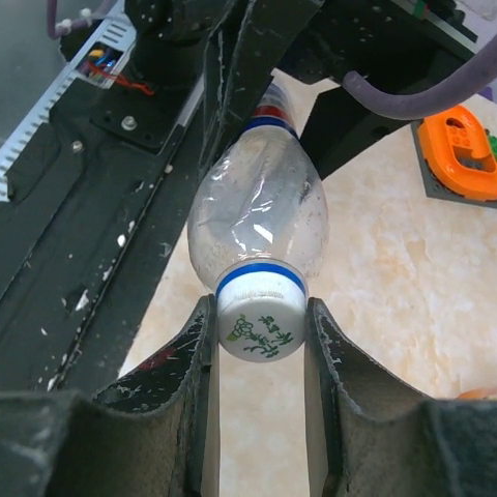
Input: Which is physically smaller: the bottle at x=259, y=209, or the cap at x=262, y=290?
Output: the cap
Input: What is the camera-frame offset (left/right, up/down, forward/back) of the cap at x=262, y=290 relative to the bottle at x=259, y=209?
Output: right: 0.002 m, then down: 0.027 m, then back: 0.030 m
